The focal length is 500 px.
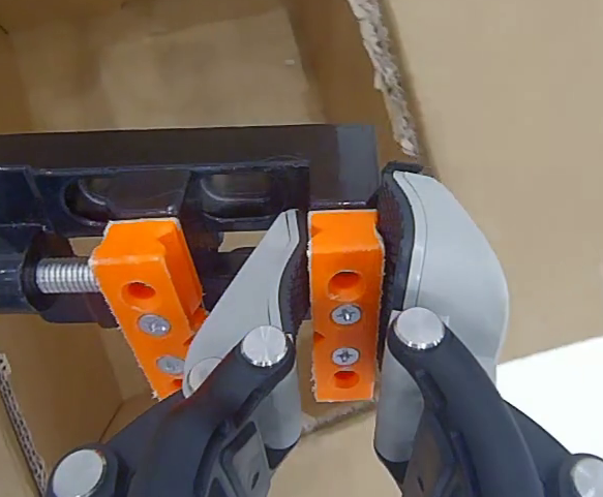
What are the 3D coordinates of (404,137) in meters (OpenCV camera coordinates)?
(0.055, -0.055, 0.267)

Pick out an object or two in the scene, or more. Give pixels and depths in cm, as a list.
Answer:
- open corrugated box (474, 0): 24.0 cm
- black vise (167, 175): 12.2 cm

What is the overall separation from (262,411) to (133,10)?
0.380 metres

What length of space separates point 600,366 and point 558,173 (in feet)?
0.980

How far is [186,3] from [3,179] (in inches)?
12.33

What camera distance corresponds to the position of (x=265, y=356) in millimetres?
85

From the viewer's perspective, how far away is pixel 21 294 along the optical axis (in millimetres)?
127

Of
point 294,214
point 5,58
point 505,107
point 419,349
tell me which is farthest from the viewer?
point 5,58

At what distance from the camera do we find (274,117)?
1.319 feet

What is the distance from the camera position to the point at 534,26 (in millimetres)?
239

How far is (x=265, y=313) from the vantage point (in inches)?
3.82

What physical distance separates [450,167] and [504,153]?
1.15 inches

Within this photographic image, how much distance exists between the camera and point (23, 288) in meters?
0.127

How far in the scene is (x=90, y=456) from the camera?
79mm

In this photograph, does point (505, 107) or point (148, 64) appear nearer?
point (505, 107)

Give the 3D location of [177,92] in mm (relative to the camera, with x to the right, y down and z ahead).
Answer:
(-100, -116, 390)

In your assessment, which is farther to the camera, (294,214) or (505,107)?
(505,107)

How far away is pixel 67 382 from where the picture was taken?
31.9cm
